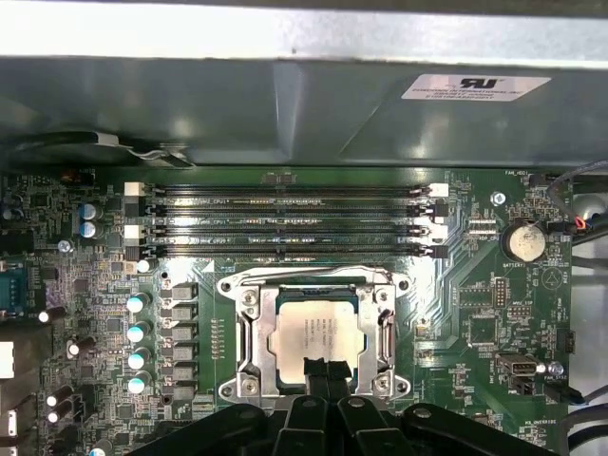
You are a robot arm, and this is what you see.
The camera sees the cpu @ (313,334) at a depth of 7.7 inches.
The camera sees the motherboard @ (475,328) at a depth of 8.2 inches.
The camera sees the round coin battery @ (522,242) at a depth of 7.9 inches.
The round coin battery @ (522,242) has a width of 1.0 inches.
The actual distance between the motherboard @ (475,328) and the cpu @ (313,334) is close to 3.6 inches.
